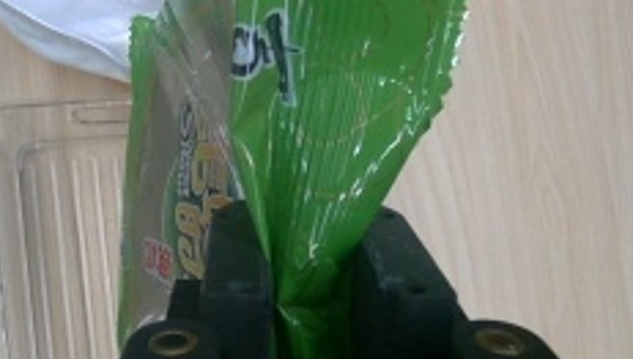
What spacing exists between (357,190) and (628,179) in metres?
0.38

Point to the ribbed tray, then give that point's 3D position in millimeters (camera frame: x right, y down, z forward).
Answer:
[61,239], at (-128, 30, 286)

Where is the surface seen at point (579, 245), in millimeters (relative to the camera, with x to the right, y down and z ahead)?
(165, 42, 394)

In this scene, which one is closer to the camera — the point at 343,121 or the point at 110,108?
the point at 343,121

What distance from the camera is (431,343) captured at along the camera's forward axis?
7.4 cm

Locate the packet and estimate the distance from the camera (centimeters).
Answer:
[330, 58], 8.3 centimeters

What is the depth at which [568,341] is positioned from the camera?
383 mm

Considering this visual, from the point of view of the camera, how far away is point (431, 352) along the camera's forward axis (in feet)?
0.24

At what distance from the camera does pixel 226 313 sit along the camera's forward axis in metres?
0.07

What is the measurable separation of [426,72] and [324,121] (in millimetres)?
15

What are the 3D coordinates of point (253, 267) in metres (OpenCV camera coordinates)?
(-0.009, 0.012, 0.079)

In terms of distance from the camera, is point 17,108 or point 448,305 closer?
point 448,305

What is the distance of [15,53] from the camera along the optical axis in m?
0.29

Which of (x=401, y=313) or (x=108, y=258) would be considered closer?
(x=401, y=313)

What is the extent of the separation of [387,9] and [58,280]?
0.833 ft

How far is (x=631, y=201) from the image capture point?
41.2 centimetres

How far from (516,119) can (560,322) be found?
0.13 m

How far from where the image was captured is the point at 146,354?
0.06 meters

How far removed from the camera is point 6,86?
285 millimetres
